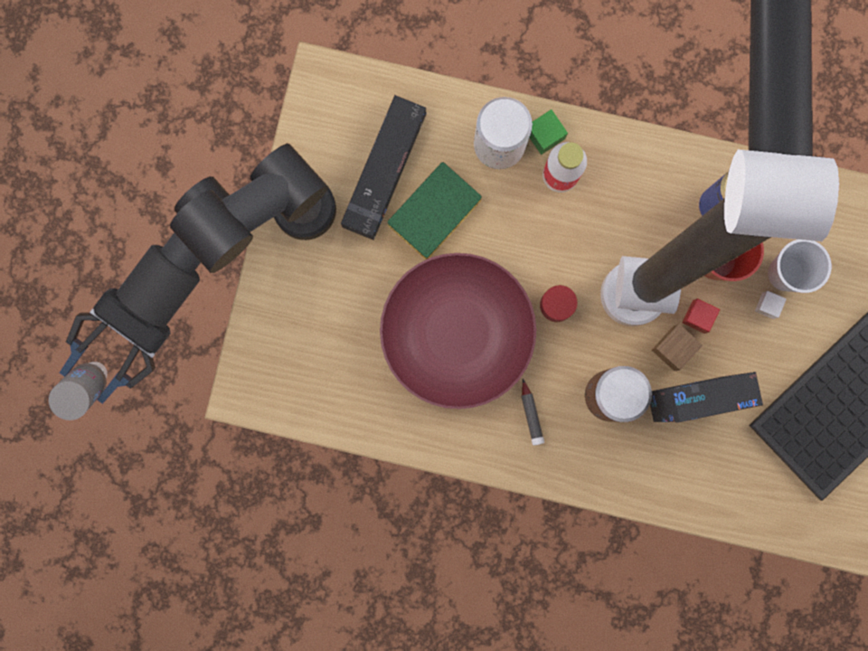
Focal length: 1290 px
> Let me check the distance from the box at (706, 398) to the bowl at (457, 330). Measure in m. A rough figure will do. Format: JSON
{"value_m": 0.3}
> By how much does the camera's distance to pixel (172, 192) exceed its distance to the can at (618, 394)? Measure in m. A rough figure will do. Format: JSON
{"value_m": 1.1}
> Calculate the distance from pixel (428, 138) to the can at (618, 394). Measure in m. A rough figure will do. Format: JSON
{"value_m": 0.4}
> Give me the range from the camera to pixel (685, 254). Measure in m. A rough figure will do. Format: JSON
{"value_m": 1.2}
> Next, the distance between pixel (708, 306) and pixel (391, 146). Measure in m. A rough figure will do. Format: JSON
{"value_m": 0.4}
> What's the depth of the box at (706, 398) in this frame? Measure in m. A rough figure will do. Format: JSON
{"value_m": 1.5}
